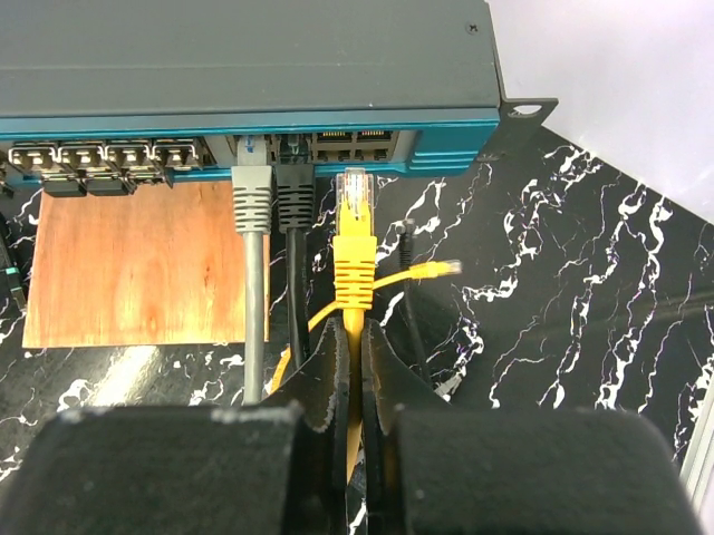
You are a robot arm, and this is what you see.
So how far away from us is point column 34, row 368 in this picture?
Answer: 40.5 centimetres
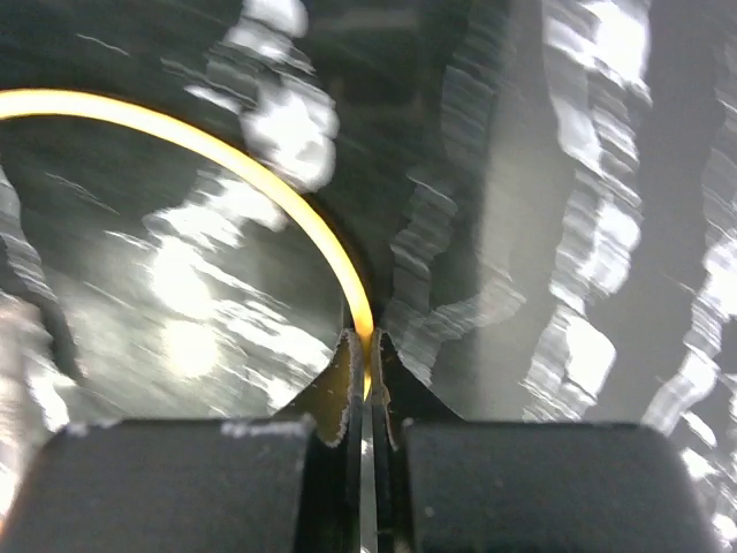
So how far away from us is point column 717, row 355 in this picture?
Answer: 16.3 centimetres
